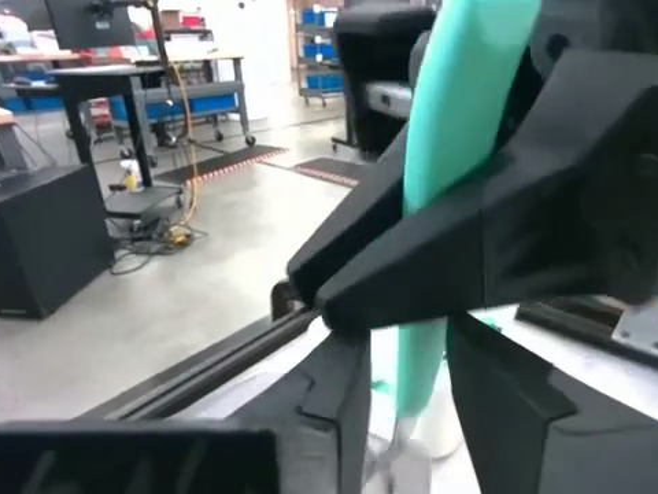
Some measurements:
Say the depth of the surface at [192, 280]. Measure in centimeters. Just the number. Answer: 241.2
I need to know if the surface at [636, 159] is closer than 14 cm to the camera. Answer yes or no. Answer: yes
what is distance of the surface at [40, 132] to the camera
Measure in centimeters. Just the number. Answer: 342.5
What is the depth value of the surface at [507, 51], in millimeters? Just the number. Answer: 78
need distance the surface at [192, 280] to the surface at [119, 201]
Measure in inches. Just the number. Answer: 43.4
